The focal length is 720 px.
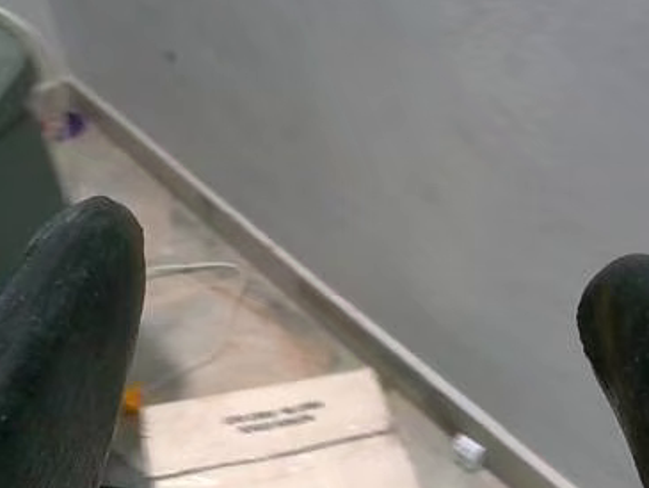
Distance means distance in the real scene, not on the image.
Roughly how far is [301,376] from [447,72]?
528mm

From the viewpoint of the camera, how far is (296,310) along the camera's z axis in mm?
1136

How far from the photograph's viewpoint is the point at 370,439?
78.6cm

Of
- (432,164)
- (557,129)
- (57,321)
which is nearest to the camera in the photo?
(57,321)

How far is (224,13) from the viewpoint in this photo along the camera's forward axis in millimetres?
937

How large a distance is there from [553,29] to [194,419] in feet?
1.784

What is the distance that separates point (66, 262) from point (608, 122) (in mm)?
558

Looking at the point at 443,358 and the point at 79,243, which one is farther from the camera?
the point at 443,358

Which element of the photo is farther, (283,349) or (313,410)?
(283,349)

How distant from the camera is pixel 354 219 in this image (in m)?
0.922

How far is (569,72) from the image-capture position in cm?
57.3

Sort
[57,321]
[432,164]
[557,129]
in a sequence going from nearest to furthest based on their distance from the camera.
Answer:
[57,321] → [557,129] → [432,164]

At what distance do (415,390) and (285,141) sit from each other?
379 mm

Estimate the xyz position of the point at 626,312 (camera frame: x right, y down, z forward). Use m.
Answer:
(0.038, 0.009, 0.090)

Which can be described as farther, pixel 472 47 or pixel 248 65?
pixel 248 65

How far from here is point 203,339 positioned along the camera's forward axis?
3.620ft

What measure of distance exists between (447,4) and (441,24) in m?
0.020

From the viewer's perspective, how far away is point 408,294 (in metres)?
0.906

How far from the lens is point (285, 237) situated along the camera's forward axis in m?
1.099

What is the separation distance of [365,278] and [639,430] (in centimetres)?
88.1

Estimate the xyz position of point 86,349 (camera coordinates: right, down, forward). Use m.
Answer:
(-0.025, 0.011, 0.076)

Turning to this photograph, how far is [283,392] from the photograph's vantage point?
829mm

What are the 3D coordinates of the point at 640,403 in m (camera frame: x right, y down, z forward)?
(0.038, 0.019, 0.086)
